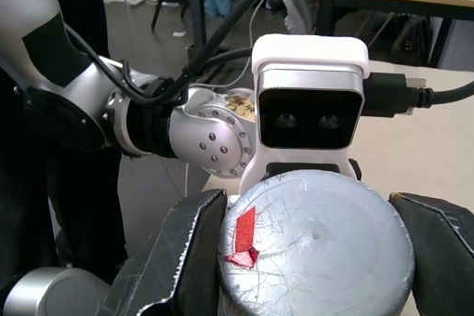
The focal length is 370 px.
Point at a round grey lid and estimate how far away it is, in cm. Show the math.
Location: (320, 284)
Edges: (220, 263), (413, 263)
Apparent span = 413 - 220 = 193 px
True span ~ 4.4 cm
Depth = focal length * true span / apparent span = 370 * 4.4 / 193 = 8.4 cm
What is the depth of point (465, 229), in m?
0.072
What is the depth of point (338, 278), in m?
0.080
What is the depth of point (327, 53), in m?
0.134
